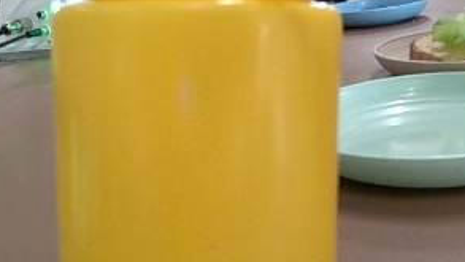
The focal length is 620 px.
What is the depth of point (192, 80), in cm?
8.8
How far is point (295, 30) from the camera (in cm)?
9.4
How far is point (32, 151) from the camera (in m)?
0.53
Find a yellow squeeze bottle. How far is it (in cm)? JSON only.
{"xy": [194, 64], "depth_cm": 8.8}
